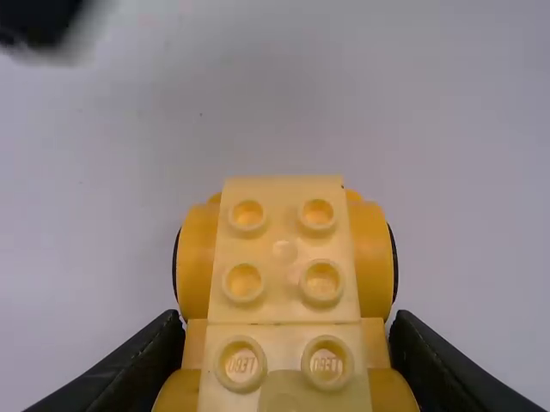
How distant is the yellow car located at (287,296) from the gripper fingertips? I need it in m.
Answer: 0.031 m
